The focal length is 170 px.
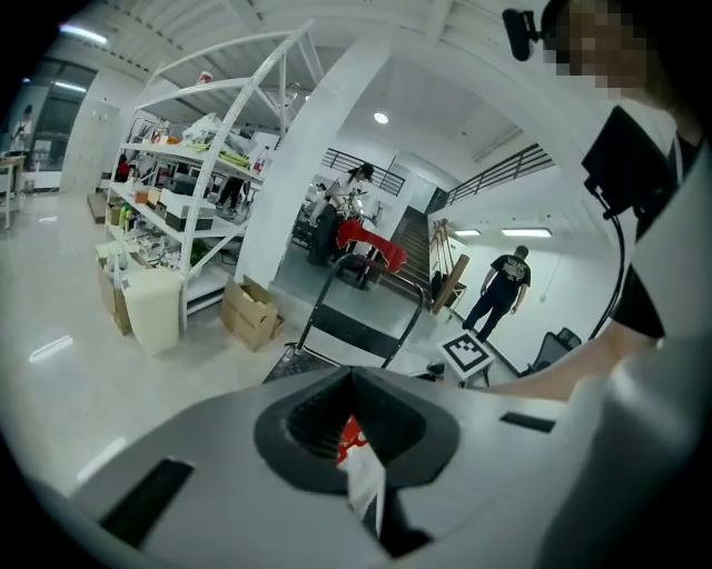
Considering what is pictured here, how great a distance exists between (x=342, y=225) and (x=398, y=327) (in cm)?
144.3

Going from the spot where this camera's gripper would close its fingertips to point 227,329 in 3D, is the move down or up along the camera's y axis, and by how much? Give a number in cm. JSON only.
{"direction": "down", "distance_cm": 26.9}

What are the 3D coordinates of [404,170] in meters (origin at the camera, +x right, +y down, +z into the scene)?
(2.372, -5.215, 6.658)

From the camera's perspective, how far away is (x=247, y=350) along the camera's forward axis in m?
0.95

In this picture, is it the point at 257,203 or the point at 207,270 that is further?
the point at 207,270

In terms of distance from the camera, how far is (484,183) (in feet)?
10.83

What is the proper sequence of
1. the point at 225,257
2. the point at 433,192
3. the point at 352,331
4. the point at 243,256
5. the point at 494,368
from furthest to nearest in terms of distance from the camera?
the point at 433,192
the point at 494,368
the point at 225,257
the point at 243,256
the point at 352,331

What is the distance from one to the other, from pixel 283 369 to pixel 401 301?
2.30m

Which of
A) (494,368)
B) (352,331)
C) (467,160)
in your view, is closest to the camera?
(352,331)

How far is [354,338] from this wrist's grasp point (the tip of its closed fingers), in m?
0.80

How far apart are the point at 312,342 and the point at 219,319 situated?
2.400 ft

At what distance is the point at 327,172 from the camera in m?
5.99

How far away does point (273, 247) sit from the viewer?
1.15 m

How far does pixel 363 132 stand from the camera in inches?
218.17

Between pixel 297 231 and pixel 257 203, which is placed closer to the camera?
pixel 257 203

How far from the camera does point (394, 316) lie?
198.5 cm

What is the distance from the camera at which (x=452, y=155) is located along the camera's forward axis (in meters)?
4.85

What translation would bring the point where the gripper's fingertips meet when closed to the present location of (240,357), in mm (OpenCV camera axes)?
(-700, 402, 773)

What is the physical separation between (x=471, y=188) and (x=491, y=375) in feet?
15.25

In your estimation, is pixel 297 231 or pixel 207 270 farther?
pixel 297 231

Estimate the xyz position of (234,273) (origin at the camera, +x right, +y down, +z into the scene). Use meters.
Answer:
(-1.008, -0.087, 1.262)

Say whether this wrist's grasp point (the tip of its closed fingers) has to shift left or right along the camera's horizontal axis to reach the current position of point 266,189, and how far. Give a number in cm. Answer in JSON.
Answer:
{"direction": "left", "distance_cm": 57.0}

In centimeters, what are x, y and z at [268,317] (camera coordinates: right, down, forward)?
(-51.8, 20.5, 96.7)

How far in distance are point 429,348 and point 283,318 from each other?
1413mm

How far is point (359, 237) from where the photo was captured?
1.92 meters

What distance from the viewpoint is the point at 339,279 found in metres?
2.37

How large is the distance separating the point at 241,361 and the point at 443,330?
2.53 meters
